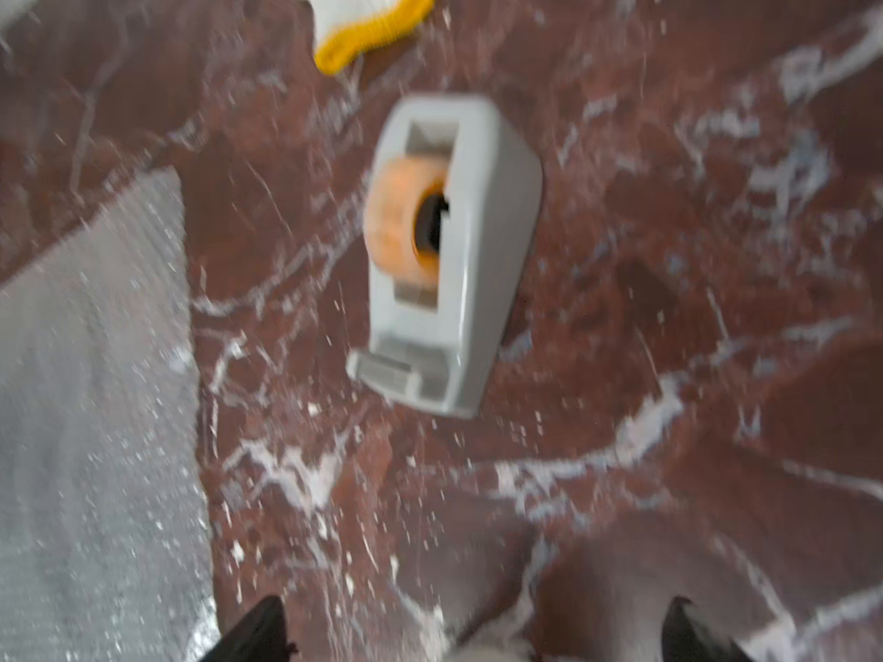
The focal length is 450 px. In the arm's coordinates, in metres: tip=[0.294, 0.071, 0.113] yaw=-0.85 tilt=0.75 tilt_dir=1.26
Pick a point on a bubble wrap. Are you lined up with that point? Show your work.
Bubble wrap: pixel (65, 585)
Going straight down, the gripper lands at: (579, 530)
Gap right in the picture ≈ -0.380 m
Gap up in the picture ≈ -0.068 m
Picture right, in the arm's axes = (cos(yaw), sin(yaw)) = (cos(-0.85), sin(-0.85)) = (0.660, -0.751)
Picture up, in the arm's axes = (-sin(yaw), cos(yaw)) = (0.751, 0.660)
Move = gap right × picture right + gap up × picture up = -0.380 × (0.660, -0.751) + (-0.068) × (0.751, 0.660) = (-0.302, 0.241) m
Goal = tip + move = (0.294, 0.071) + (-0.302, 0.241) = (-0.008, 0.312) m
Distance to move = √((-0.302)² + 0.241²) = 0.386 m
Lined up (within 0.02 m)? 0.386 ≥ 0.02, so no
